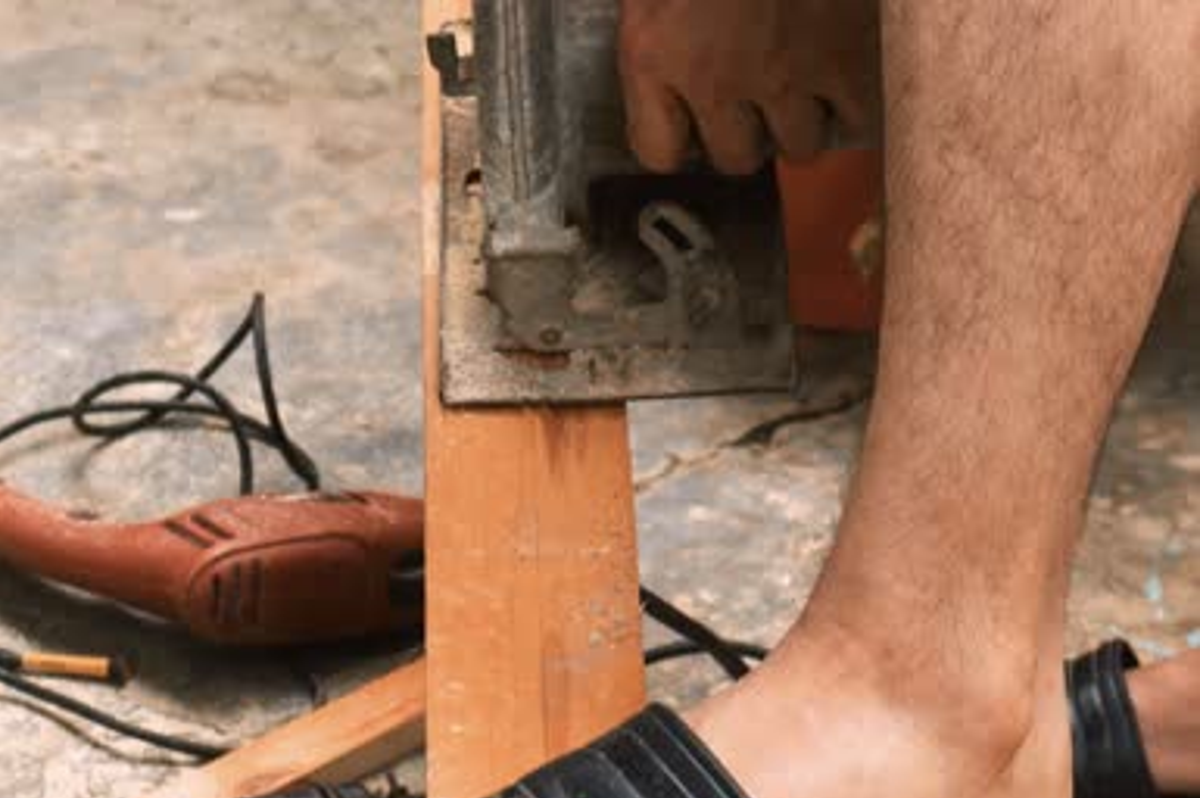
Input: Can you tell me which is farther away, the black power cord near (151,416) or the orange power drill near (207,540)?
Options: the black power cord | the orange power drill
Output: the black power cord
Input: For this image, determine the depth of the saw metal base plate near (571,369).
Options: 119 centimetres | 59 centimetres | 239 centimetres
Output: 119 centimetres
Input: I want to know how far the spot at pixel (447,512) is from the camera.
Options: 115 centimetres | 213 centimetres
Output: 115 centimetres
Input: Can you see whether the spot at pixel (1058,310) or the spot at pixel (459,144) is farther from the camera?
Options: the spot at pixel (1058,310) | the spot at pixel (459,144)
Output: the spot at pixel (459,144)
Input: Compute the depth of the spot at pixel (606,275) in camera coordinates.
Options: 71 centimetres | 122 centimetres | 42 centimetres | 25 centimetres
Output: 122 centimetres
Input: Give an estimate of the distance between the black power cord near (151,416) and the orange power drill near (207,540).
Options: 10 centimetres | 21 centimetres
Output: 21 centimetres
